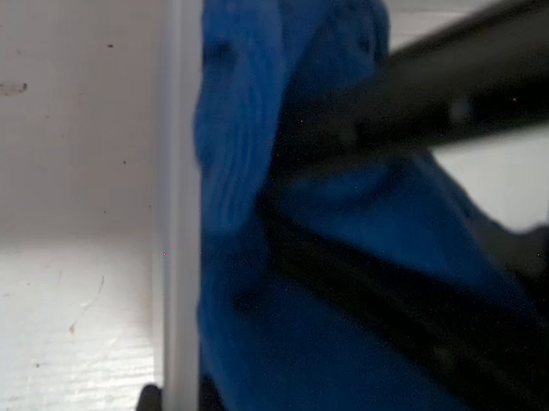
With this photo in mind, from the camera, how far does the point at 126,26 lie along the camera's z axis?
127 mm

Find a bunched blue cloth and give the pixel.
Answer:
[256,73]

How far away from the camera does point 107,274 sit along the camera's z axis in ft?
0.46

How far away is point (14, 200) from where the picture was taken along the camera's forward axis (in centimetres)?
12.3

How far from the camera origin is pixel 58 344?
13.8cm

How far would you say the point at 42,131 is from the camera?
0.12m

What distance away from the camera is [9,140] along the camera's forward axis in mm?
119

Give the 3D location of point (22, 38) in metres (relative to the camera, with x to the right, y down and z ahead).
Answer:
(-0.076, -0.047, 0.115)

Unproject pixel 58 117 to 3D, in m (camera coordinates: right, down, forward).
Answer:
(-0.067, -0.026, 0.124)

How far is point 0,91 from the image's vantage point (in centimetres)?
11.6

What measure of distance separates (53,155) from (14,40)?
0.04 metres

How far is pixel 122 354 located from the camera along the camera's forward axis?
0.15m
